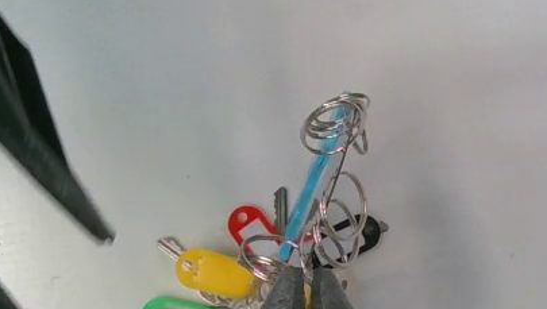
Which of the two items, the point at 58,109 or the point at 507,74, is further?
the point at 507,74

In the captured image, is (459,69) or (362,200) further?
(459,69)

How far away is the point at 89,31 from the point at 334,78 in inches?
6.01

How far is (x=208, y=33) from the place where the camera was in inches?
14.83

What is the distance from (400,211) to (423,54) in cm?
10.8

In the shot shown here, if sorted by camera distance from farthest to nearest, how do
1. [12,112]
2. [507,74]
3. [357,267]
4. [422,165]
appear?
[507,74] > [422,165] > [357,267] > [12,112]

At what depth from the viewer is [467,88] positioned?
0.38 m

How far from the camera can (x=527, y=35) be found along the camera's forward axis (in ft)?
1.30

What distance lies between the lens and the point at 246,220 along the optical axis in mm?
340

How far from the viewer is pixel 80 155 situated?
1.136 feet

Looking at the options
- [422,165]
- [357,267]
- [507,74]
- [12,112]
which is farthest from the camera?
[507,74]

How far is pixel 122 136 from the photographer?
0.35 meters

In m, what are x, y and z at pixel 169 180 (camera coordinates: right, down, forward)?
(-0.060, 0.016, 0.346)

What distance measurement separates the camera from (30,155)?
0.16 metres

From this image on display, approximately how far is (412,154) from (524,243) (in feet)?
0.30

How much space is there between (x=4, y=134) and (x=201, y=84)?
0.708ft

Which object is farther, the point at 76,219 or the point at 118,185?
the point at 118,185

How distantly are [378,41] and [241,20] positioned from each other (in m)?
0.09

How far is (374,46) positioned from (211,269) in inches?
7.05

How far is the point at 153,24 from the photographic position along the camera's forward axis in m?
0.38

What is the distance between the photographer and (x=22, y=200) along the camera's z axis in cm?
33.6

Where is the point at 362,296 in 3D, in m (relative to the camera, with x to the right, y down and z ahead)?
(0.053, 0.084, 0.333)

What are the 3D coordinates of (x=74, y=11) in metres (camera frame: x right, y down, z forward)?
(-0.120, -0.086, 0.374)
